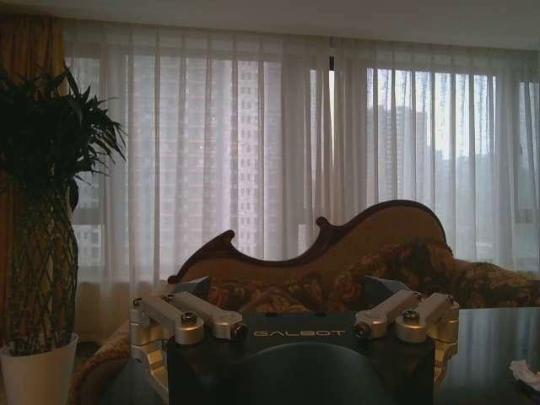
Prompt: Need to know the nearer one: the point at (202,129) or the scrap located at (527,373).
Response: the scrap located at (527,373)

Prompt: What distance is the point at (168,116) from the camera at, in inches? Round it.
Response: 98 in

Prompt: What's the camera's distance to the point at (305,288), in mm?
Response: 1765 mm

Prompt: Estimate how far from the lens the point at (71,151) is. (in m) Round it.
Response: 1.70 m

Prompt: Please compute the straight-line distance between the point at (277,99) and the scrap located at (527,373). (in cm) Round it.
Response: 242 cm

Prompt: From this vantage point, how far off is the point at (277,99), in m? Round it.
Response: 2.60 m

